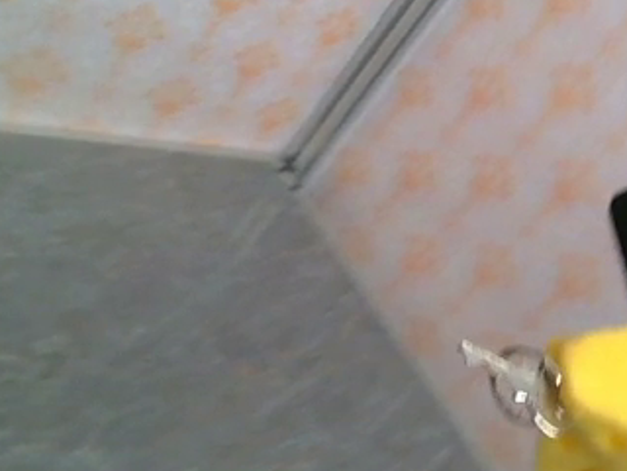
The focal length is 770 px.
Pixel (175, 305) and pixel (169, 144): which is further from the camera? It would be pixel (169, 144).
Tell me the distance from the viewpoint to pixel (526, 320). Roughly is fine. 30 inches.
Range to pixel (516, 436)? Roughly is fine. Its depth is about 30 inches.
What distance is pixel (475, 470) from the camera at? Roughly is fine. Roughly 27 inches.
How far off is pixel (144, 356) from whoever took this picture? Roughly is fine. Depth: 23 inches.
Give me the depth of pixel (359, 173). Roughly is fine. It's 36 inches away.
